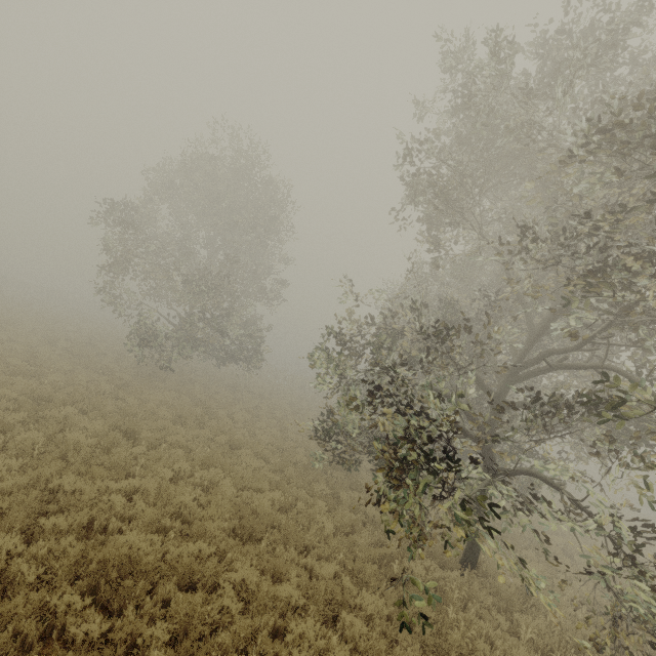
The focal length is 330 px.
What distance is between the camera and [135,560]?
573 cm

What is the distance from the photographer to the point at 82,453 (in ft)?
27.1

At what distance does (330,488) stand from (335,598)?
586 cm

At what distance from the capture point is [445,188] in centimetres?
1019

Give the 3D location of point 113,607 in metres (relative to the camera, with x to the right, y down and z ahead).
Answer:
(-3.17, 4.13, 4.85)

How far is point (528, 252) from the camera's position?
682 centimetres

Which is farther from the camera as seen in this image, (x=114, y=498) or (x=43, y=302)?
(x=43, y=302)

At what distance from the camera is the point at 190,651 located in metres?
4.32

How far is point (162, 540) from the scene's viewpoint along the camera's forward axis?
6.81 metres

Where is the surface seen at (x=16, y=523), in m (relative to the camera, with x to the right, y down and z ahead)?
(-5.23, 3.28, 5.51)

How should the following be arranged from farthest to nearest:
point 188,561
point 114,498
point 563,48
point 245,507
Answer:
point 563,48
point 245,507
point 114,498
point 188,561

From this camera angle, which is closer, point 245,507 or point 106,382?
point 245,507

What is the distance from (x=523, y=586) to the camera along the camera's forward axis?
8.87 m

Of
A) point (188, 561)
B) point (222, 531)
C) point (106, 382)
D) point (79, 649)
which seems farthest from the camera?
point (106, 382)

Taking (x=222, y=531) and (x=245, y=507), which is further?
(x=245, y=507)

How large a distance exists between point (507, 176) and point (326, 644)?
13770 millimetres

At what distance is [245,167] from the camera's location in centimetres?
2083

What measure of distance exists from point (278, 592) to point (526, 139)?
557 inches

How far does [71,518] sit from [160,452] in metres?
3.52

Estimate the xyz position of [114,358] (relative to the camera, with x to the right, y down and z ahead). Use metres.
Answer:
(-13.61, 1.93, 20.89)
